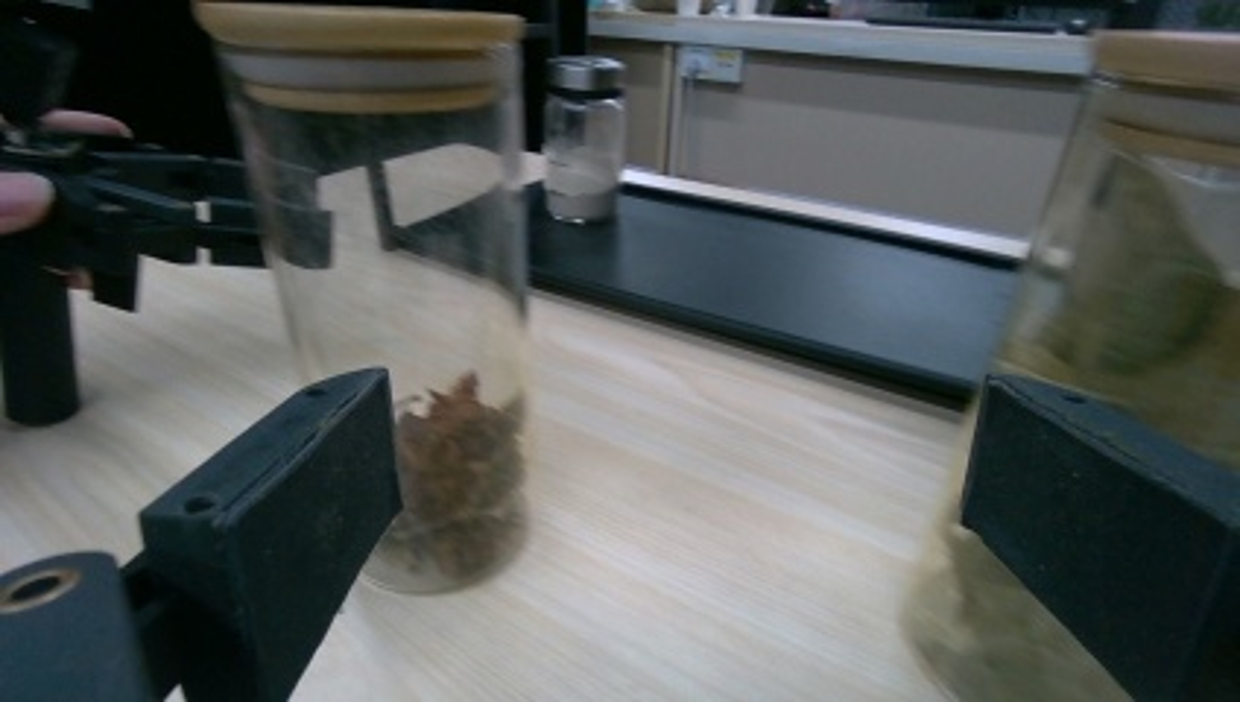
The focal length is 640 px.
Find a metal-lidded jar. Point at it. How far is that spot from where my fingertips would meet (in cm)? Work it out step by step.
Where the fingertips would meet: at (669, 388), depth ≈ 11.2 cm
Metal-lidded jar: at (583, 138), depth ≈ 44.2 cm
Forward = object depth - fingertip depth = 44.2 - 11.2 = 33.0 cm
Right of the fingertips ≈ -3.4 cm
Down from the fingertips ≈ -15.4 cm
Total distance = √(forward² + right² + down²) = √(33.0² + (-3.4)² + (-15.4)²) = 36.6 cm
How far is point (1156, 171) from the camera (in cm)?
11.1
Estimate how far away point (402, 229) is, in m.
0.137
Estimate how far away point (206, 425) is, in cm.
26.2
